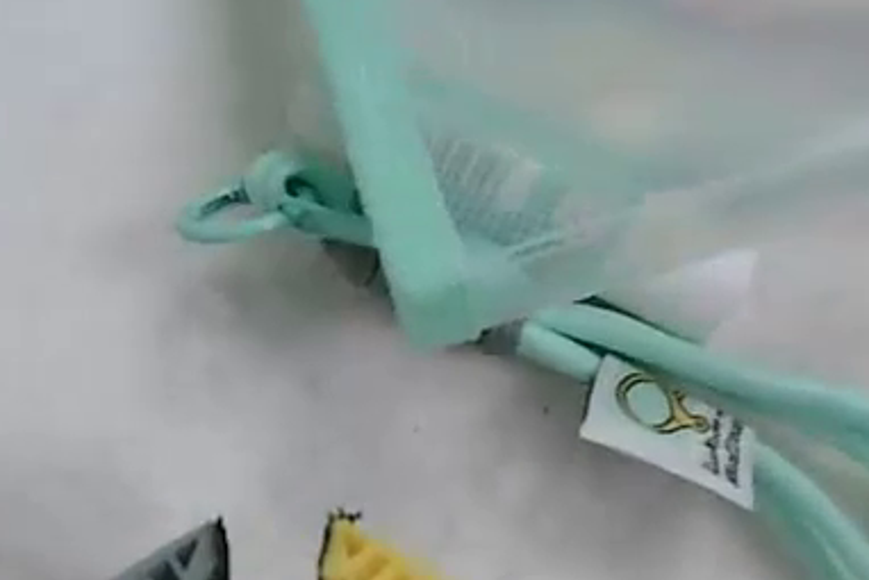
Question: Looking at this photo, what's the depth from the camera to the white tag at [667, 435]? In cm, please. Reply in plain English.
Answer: Measured from the camera, the white tag at [667, 435] is 17.3 cm away.

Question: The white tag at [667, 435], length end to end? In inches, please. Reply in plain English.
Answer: The longest visible dimension of the white tag at [667, 435] is 1.2 in.

